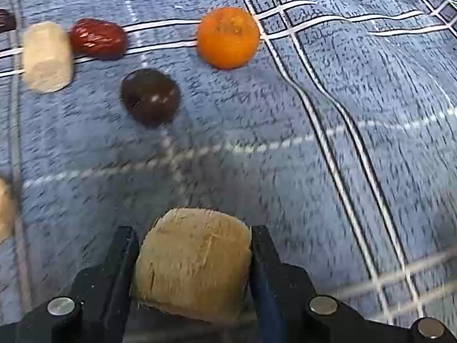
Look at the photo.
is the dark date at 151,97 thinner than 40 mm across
yes
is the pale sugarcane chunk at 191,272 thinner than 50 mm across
yes
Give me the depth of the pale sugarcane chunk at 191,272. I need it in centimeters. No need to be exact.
9 cm
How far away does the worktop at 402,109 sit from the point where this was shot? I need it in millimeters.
168 mm
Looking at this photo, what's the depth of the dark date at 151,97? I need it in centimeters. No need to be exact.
15 cm
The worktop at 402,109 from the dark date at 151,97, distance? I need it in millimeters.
128 mm
